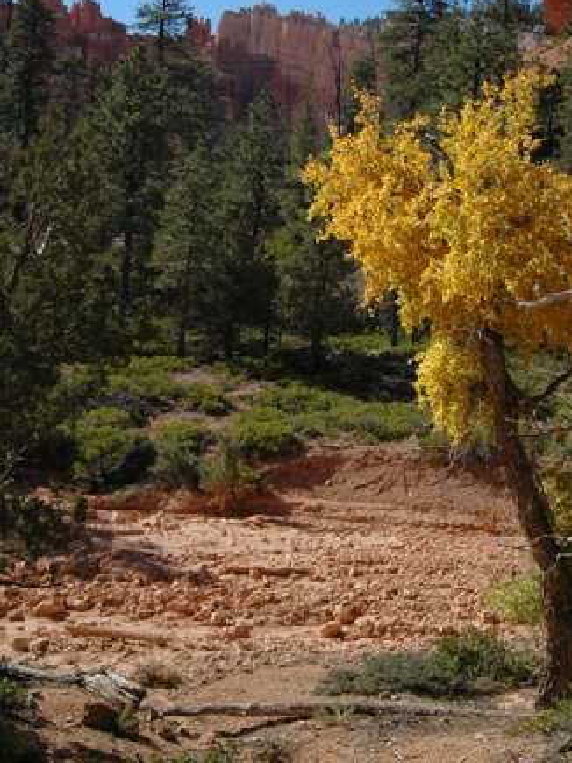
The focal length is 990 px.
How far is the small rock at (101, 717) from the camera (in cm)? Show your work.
Endpoints: (82, 717), (119, 717)
Physical size: about 30.8 cm
Size in the image = 119 - 82 = 37 px
Depth = focal length * physical size / size in the image = 990 * 30.8 / 37 = 824.1 cm
